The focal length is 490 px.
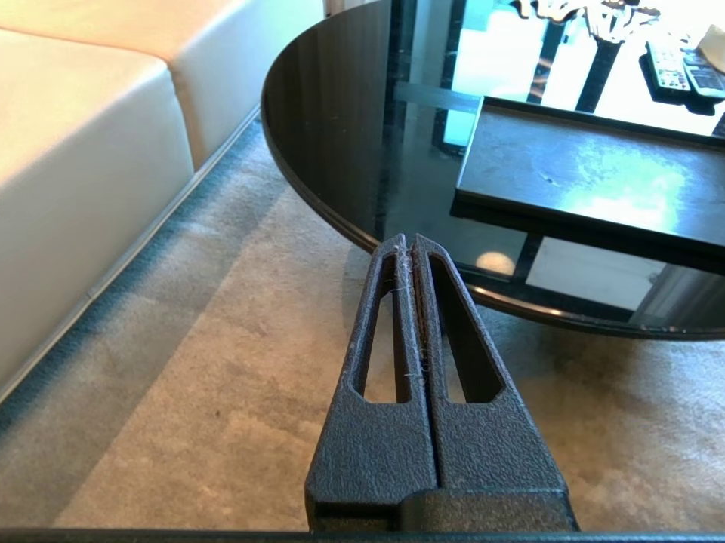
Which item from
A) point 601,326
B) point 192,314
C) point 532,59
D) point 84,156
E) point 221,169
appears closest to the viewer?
point 601,326

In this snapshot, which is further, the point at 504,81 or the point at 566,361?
the point at 566,361

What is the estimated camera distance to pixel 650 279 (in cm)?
50.8

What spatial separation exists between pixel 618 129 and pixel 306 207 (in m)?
0.736

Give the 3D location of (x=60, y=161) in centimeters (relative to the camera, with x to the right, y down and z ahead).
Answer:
(-43.8, -16.0, 71.7)

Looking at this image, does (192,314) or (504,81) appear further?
(192,314)

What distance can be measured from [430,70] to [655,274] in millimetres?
492

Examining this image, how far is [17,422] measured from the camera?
2.761 feet

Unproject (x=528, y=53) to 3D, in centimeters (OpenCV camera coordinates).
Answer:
(29.6, -39.1, 88.5)

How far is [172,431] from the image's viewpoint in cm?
83.3

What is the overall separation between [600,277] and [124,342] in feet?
2.805

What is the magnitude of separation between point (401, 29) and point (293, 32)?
57.7 cm

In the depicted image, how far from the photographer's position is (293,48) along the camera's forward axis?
2.765 feet

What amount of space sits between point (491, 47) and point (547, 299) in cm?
59.9

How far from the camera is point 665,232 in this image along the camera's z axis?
1.749ft

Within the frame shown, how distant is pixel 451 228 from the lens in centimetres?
55.0

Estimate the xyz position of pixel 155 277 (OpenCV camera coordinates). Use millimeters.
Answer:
(-454, 13, 1083)

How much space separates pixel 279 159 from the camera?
2.067 ft

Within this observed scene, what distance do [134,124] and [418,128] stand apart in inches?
19.78

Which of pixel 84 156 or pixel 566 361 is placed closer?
pixel 84 156

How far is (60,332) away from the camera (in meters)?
0.815

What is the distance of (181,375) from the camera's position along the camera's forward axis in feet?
2.981

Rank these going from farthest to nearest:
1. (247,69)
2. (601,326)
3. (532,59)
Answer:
(247,69) > (532,59) > (601,326)
